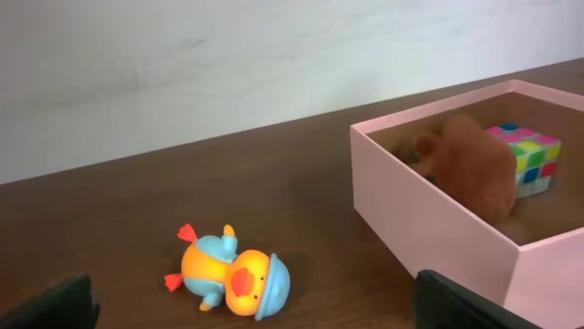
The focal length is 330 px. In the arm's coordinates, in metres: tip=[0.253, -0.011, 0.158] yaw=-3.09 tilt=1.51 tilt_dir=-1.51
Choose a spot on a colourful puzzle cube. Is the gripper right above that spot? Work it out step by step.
Colourful puzzle cube: at (535, 147)
Spot straight below the gripper: below the image
Offset right in the image ≈ 0.245 m
Offset up in the image ≈ 0.212 m
Image right, in the arm's axes = (cos(yaw), sin(yaw)) = (cos(-3.09), sin(-3.09)) = (-0.999, -0.052)
Image up, in the arm's axes = (-sin(yaw), cos(yaw)) = (0.052, -0.999)
Move = offset right × image right + offset up × image up = 0.245 × (-0.999, -0.052) + 0.212 × (0.052, -0.999) = (-0.234, -0.225) m
New position = tip + move = (0.253, -0.011) + (-0.234, -0.225) = (0.019, -0.236) m
Length of the move = √((-0.234)² + (-0.225)²) = 0.325 m
Lined up (within 0.02 m)? 0.325 ≥ 0.02, so no
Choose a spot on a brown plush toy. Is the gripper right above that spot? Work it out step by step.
Brown plush toy: at (466, 159)
Spot straight below the gripper: below the image
Offset right in the image ≈ 0.166 m
Offset up in the image ≈ 0.183 m
Image right, in the arm's axes = (cos(yaw), sin(yaw)) = (cos(-3.09), sin(-3.09)) = (-0.999, -0.052)
Image up, in the arm's axes = (-sin(yaw), cos(yaw)) = (0.052, -0.999)
Move = offset right × image right + offset up × image up = 0.166 × (-0.999, -0.052) + 0.183 × (0.052, -0.999) = (-0.156, -0.191) m
New position = tip + move = (0.253, -0.011) + (-0.156, -0.191) = (0.097, -0.202) m
Length of the move = √((-0.156)² + (-0.191)²) = 0.247 m
Lined up (within 0.02 m)? 0.247 ≥ 0.02, so no
